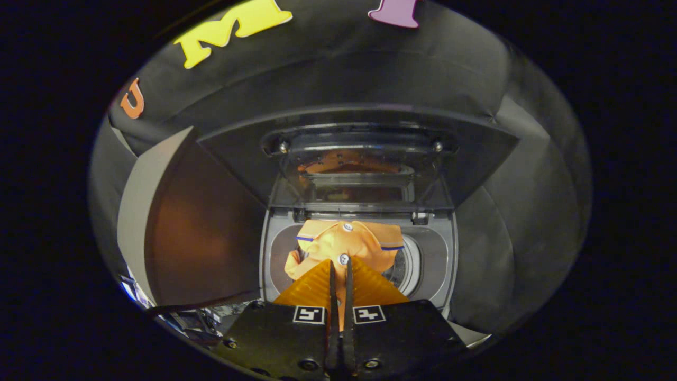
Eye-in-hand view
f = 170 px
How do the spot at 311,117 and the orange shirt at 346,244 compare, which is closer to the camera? The spot at 311,117.
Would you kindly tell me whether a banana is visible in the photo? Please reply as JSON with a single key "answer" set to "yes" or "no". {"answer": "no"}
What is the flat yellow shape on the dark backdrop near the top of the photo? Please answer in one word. Letter
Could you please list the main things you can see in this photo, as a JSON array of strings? ["gripper with orange fingers", "orange cloth item with dark blue trim", "grey container with an open lid", "colourful letters", "dark backdrop", "black-and-white square markers"]
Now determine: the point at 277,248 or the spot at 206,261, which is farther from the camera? The point at 277,248.
